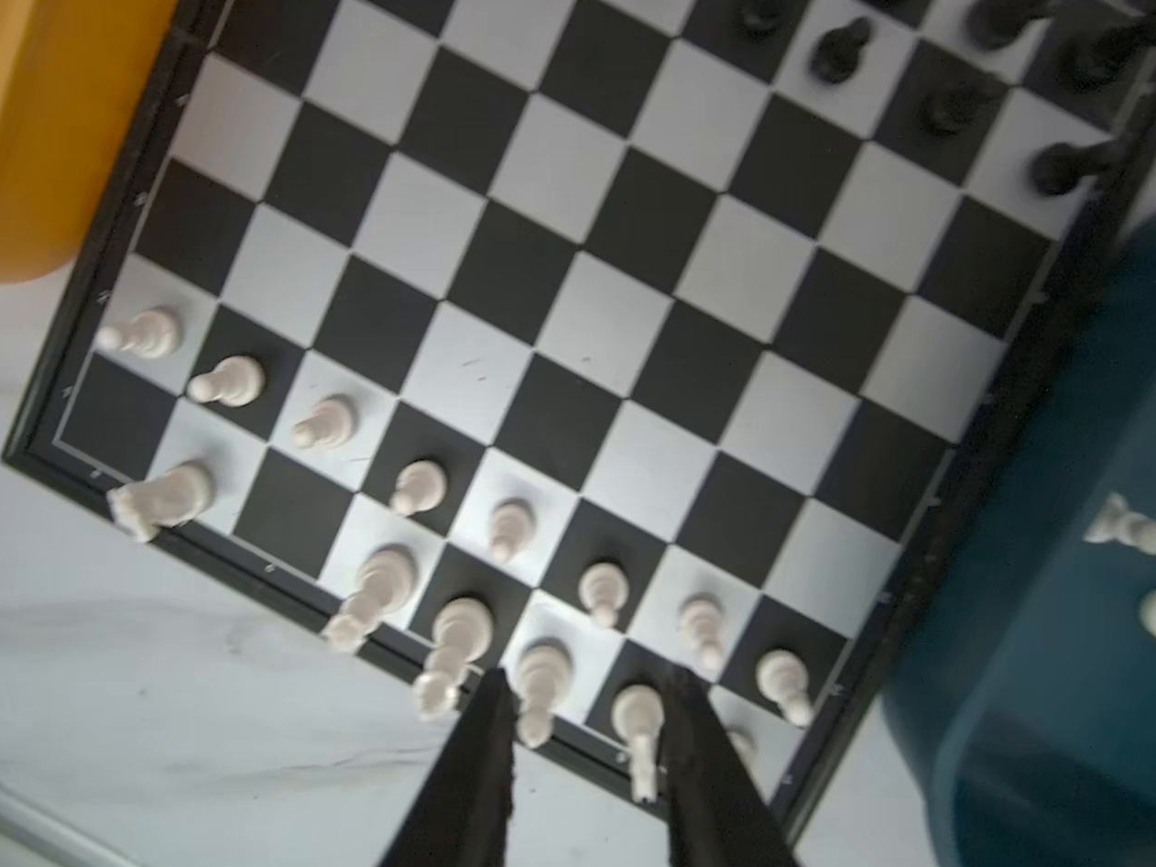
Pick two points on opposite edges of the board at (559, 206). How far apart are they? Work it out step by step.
Real span ≈ 30.1 cm
Opposite edges: (183, 9), (975, 425)
Span in pixels = √((975 − 183)² + (425 − 9)²) = 895 px
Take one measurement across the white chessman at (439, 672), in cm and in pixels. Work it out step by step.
Real span ≈ 4.3 cm
Opposite edges: (417, 714), (479, 600)
Span in pixels = √((479 − 417)² + (714 − 600)²) = 130 px
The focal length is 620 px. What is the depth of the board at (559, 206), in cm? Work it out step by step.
Depth = focal length × real span ÷ span in pixels = 620 × 30.1 ÷ 895 = 20.9 cm
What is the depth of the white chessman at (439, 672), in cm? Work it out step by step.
Depth = focal length × real span ÷ span in pixels = 620 × 4.3 ÷ 130 = 20.5 cm
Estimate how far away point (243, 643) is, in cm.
24.7
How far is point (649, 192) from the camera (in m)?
0.208
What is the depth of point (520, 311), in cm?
21.2
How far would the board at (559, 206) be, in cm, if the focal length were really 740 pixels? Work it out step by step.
Depth = focal length × real span ÷ span in pixels = 740 × 30.1 ÷ 895 = 24.9 cm
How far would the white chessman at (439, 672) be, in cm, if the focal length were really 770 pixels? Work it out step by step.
Depth = focal length × real span ÷ span in pixels = 770 × 4.3 ÷ 130 = 25.5 cm
